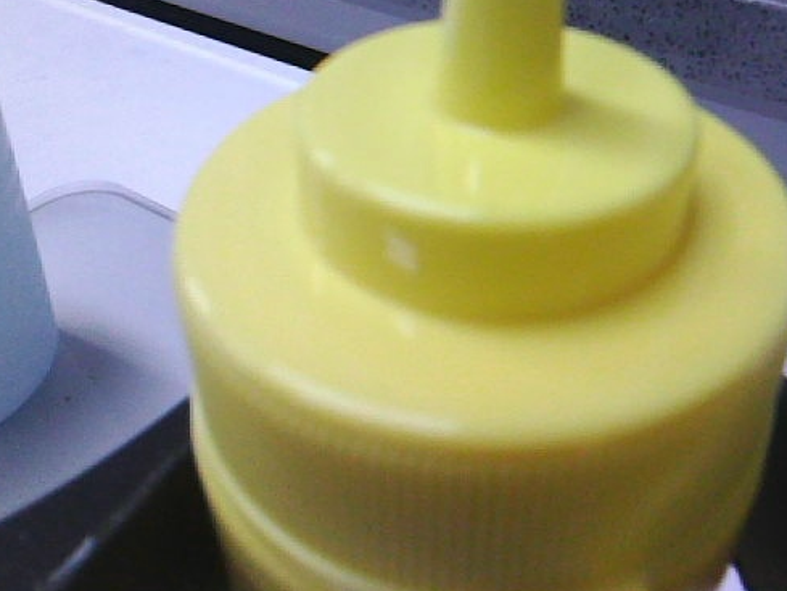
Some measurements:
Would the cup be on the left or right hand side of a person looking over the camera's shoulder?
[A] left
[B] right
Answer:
A
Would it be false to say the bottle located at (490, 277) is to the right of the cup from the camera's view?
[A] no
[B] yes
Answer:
A
